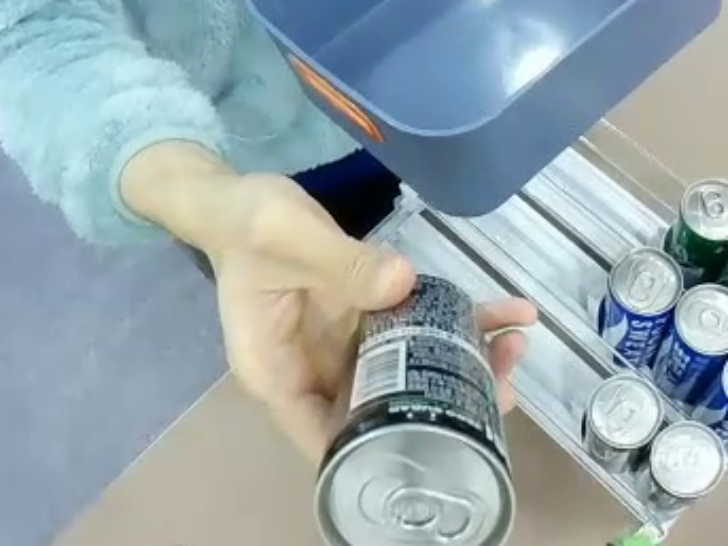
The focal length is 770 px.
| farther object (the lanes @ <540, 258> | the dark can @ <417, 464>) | lanes |
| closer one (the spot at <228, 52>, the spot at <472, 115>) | spot at <472, 115> |
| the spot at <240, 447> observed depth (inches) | 26.6 |
